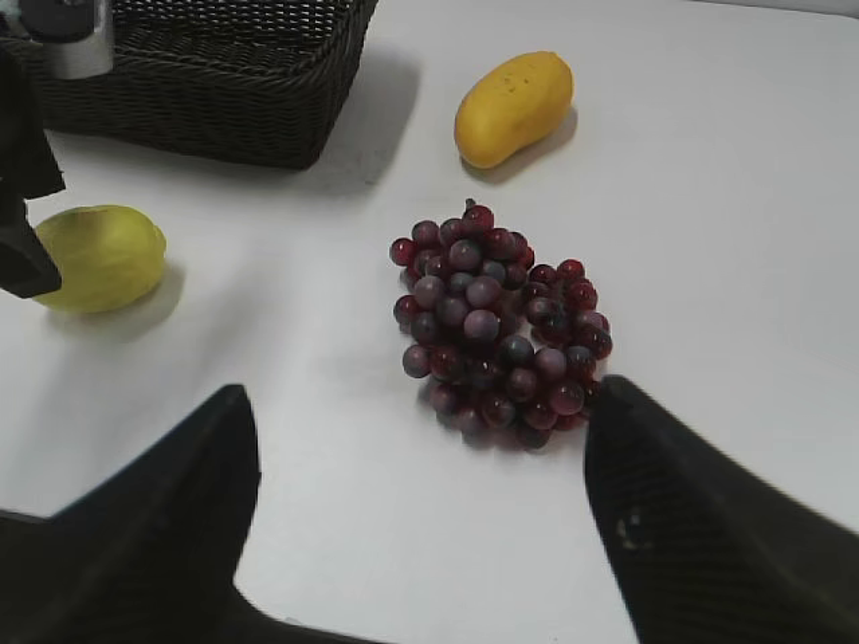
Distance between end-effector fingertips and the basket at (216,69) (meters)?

About 0.332 m

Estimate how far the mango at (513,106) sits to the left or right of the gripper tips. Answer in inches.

Right by 2.4 in

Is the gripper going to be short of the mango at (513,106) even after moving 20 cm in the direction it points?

Yes

